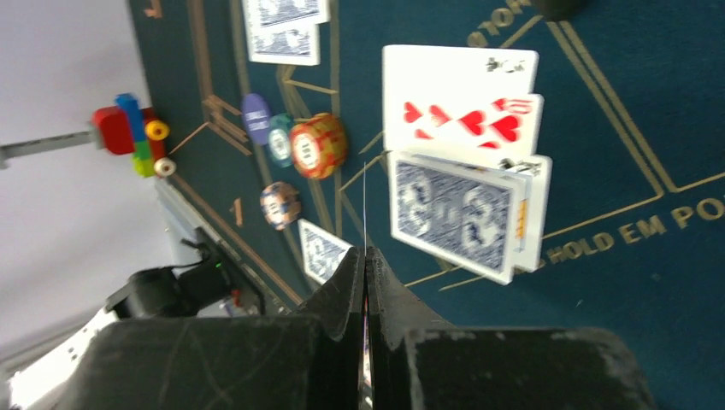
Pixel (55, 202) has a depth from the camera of 62 cm.
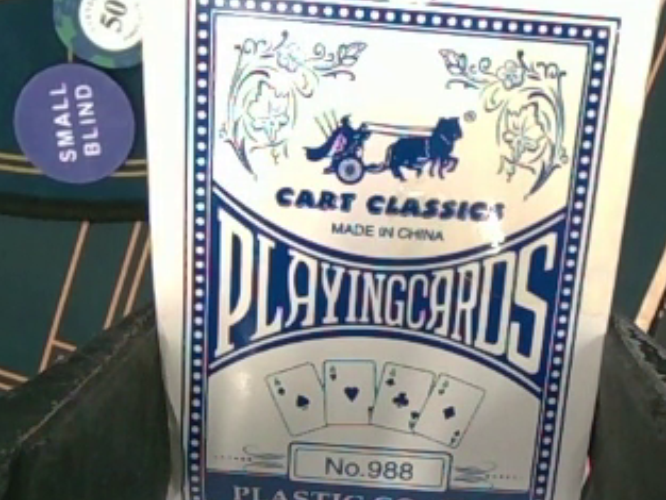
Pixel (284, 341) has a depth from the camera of 13 cm.
